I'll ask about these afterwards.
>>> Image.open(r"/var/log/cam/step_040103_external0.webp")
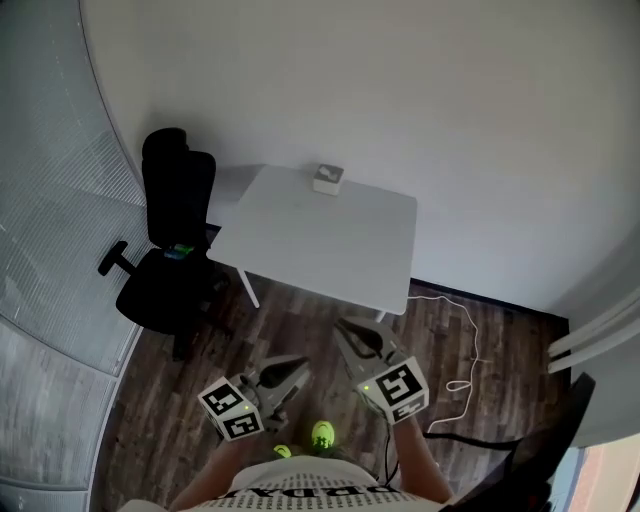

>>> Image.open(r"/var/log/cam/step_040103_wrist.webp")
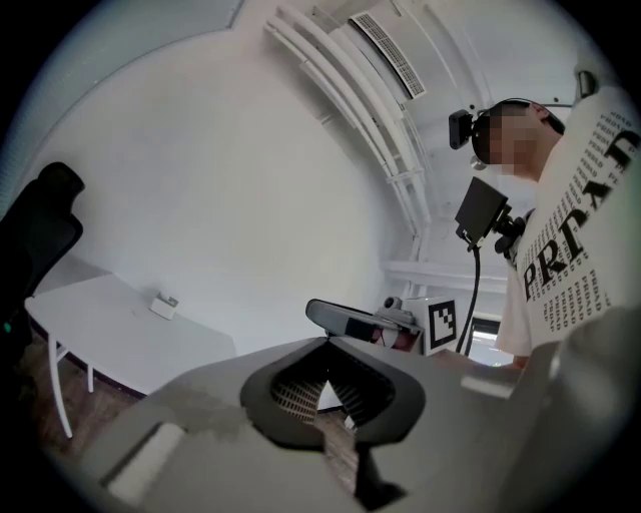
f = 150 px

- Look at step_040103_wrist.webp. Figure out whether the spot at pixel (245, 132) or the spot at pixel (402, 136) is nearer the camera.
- the spot at pixel (245, 132)
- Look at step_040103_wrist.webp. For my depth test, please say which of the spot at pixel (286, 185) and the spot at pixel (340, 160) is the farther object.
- the spot at pixel (340, 160)
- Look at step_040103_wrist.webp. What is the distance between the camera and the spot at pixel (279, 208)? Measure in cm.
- approx. 101.7 cm
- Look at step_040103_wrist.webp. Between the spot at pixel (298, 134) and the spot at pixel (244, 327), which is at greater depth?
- the spot at pixel (298, 134)
